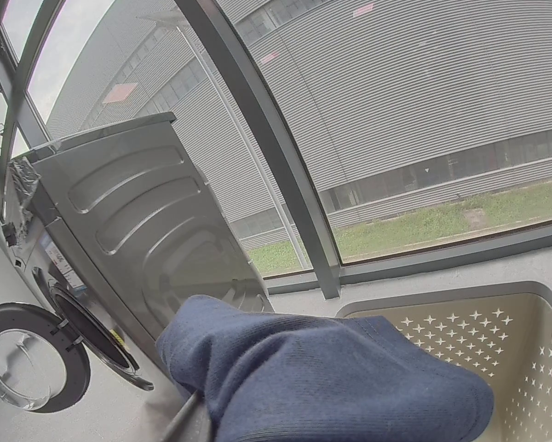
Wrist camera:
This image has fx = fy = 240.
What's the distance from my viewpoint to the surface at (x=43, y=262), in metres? Somewhere near 0.319 metres.
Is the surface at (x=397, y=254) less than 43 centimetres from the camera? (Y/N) N
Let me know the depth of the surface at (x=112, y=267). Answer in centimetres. Somewhere near 32.3 centimetres.
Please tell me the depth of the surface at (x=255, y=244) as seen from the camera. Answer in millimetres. Approximately 1157 millimetres.
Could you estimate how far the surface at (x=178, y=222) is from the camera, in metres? 0.480 metres or so.
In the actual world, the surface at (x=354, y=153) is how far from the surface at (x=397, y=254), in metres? Approximately 0.437 metres.
